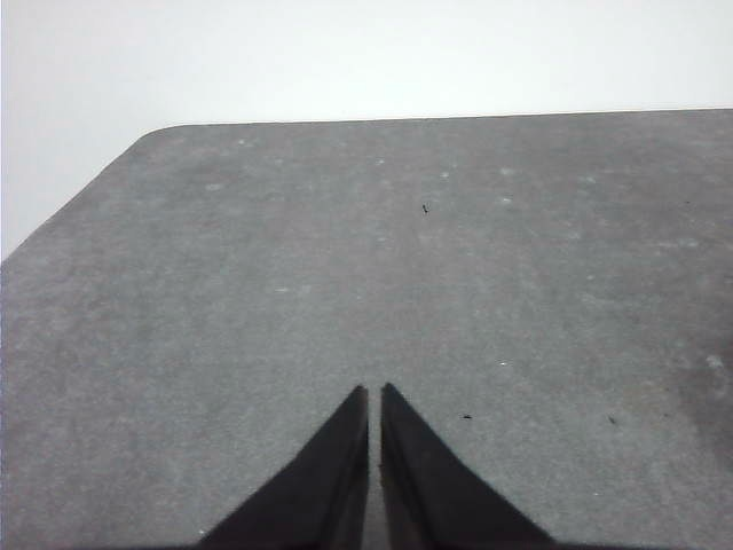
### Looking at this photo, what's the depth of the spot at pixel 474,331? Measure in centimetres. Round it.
33 centimetres

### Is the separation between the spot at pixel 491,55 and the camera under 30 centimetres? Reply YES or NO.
NO

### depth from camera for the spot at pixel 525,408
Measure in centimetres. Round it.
27 centimetres

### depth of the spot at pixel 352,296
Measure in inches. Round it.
14 inches

